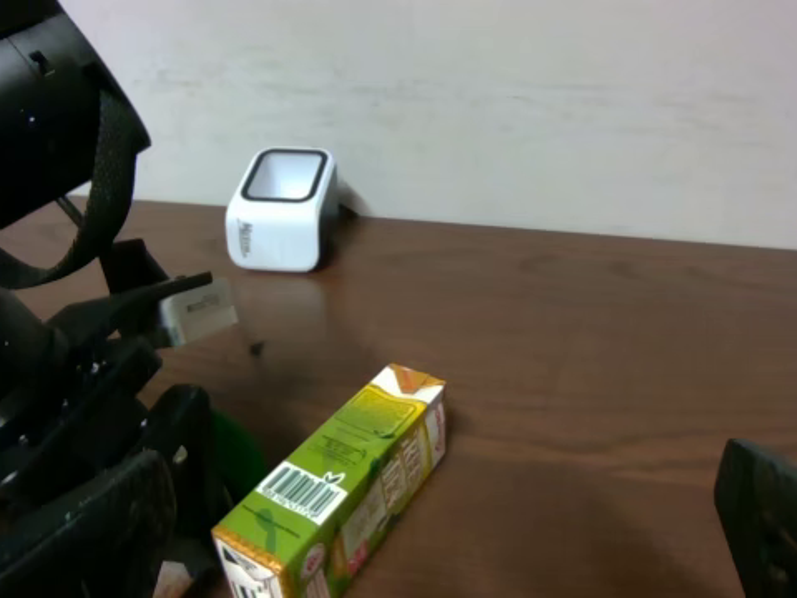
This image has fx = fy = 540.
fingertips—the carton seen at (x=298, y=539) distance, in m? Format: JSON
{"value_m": 0.137}
